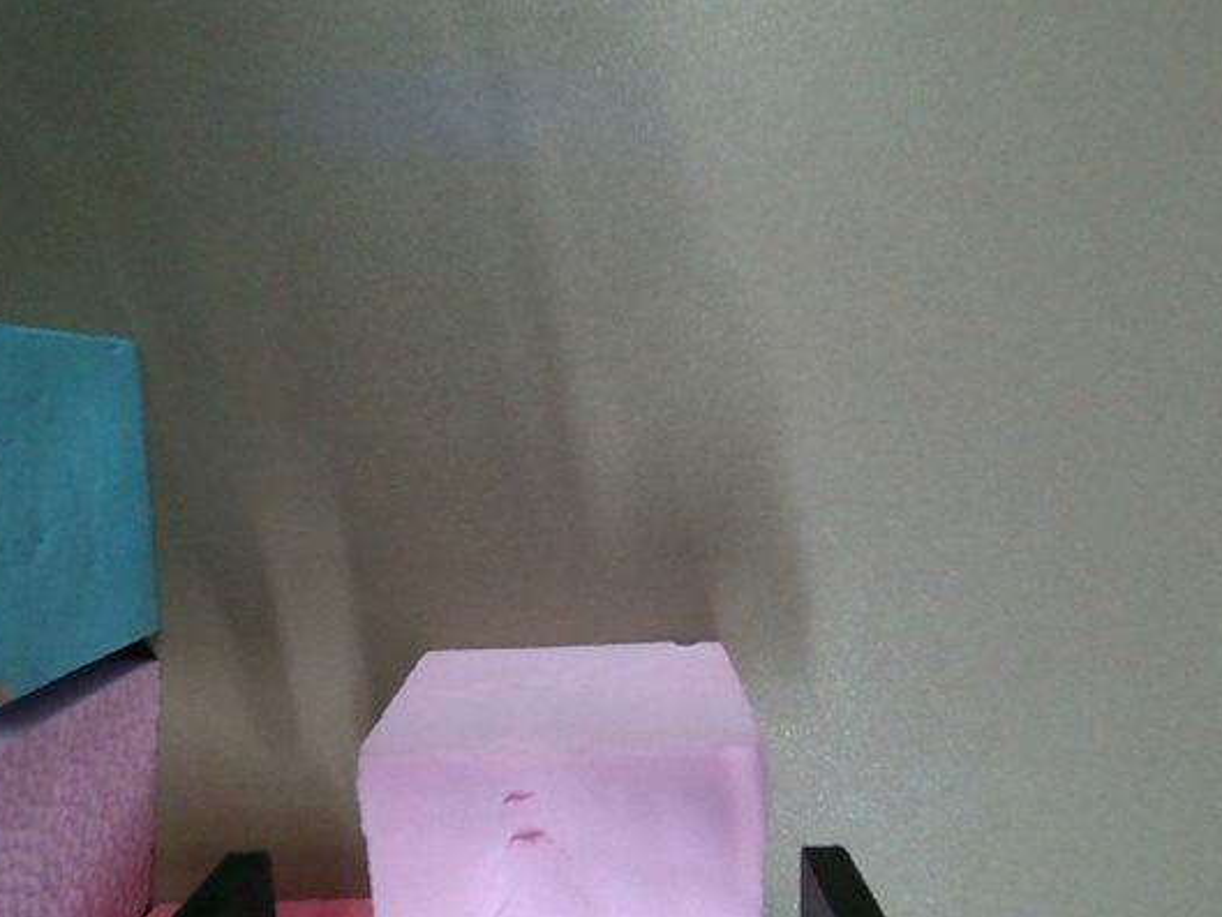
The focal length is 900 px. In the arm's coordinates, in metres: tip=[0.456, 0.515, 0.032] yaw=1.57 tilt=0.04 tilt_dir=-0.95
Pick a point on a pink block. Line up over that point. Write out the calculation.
Pink block: at (564, 802)
Where the gripper would land: (540, 860)
Error right in the picture ≈ 0.007 m
Error up in the picture ≈ 0.026 m
Picture right, in the arm's axes = (cos(yaw), sin(yaw)) = (cos(1.57), sin(1.57)) = (0.001, 1.000)
Picture up, in the arm's axes = (-sin(yaw), cos(yaw)) = (-1.000, 0.001)
Move = error right × picture right + error up × picture up = 0.007 × (0.001, 1.000) + 0.026 × (-1.000, 0.001) = (-0.026, 0.007) m
Target = tip + move = (0.456, 0.515) + (-0.026, 0.007) = (0.430, 0.522) m
Length of the move = √((-0.026)² + 0.007²) = 0.027 m
Lined up before the move (within 0.02 m)? 0.027 ≥ 0.02, so no
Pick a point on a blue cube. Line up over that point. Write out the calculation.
Blue cube: at (5, 571)
Where the gripper would land: (540, 860)
Error right in the picture ≈ -0.084 m
Error up in the picture ≈ 0.057 m
Picture right, in the arm's axes = (cos(yaw), sin(yaw)) = (cos(1.57), sin(1.57)) = (0.001, 1.000)
Picture up, in the arm's axes = (-sin(yaw), cos(yaw)) = (-1.000, 0.001)
Move = error right × picture right + error up × picture up = -0.084 × (0.001, 1.000) + 0.057 × (-1.000, 0.001) = (-0.057, -0.084) m
Target = tip + move = (0.456, 0.515) + (-0.057, -0.084) = (0.399, 0.431) m
Length of the move = √((-0.057)² + (-0.084)²) = 0.102 m
Lined up before the move (within 0.02 m)? 0.102 ≥ 0.02, so no
